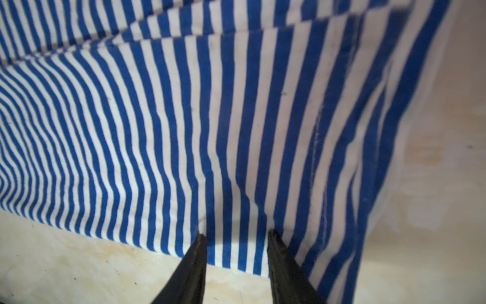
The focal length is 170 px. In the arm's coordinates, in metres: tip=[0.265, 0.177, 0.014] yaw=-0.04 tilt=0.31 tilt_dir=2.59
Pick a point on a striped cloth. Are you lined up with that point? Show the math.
Striped cloth: at (213, 117)
Spot straight below the gripper: (240, 240)
Offset right in the image ≈ -0.015 m
Offset up in the image ≈ 0.065 m
Image right, in the arm's axes = (cos(yaw), sin(yaw)) = (cos(-0.04), sin(-0.04)) = (0.999, -0.040)
Image up, in the arm's axes = (-sin(yaw), cos(yaw)) = (0.040, 0.999)
Move = offset right × image right + offset up × image up = -0.015 × (0.999, -0.040) + 0.065 × (0.040, 0.999) = (-0.012, 0.066) m
New position = tip + move = (0.265, 0.177) + (-0.012, 0.066) = (0.253, 0.243) m
Length of the move = √((-0.012)² + 0.066²) = 0.067 m
Lined up (within 0.02 m)? 0.067 ≥ 0.02, so no
